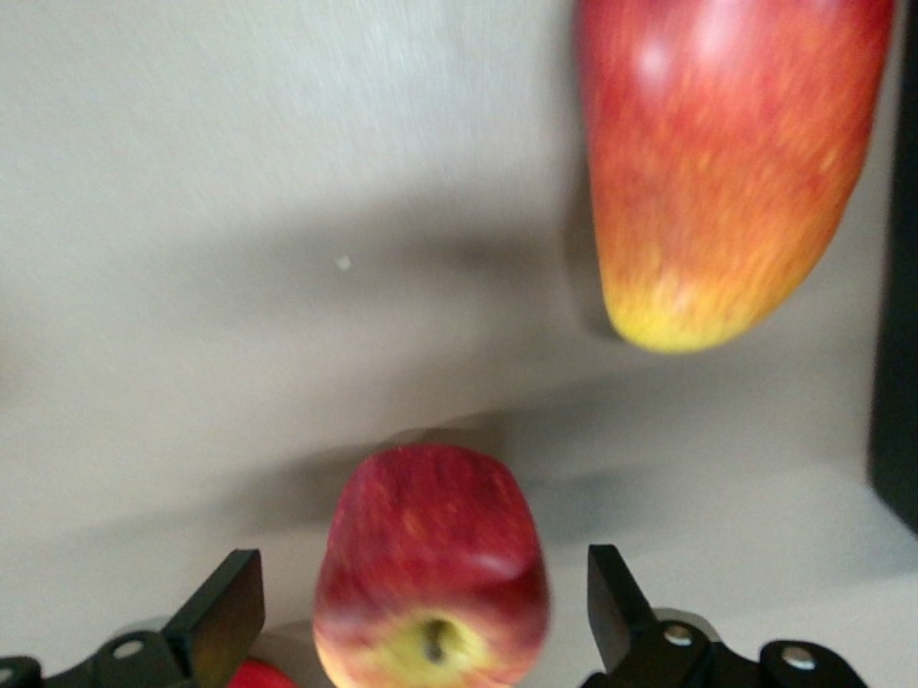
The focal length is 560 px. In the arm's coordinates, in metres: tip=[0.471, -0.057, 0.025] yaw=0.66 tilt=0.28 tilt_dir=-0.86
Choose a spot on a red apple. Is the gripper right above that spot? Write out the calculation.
Red apple: at (431, 566)
Going straight down, the gripper lands at: (428, 560)
Gap right in the image ≈ 0.003 m
Gap up in the image ≈ 0.020 m
Image right, in the arm's axes = (cos(yaw), sin(yaw)) = (cos(0.66), sin(0.66)) = (0.790, 0.613)
Image up, in the arm's axes = (-sin(yaw), cos(yaw)) = (-0.613, 0.790)
Move = gap right × image right + gap up × image up = 0.003 × (0.790, 0.613) + 0.020 × (-0.613, 0.790) = (-0.010, 0.018) m
New position = tip + move = (0.471, -0.057) + (-0.010, 0.018) = (0.461, -0.039) m
Length of the move = √((-0.010)² + 0.018²) = 0.021 m
Lined up (within 0.02 m)? 0.021 ≥ 0.02, so no
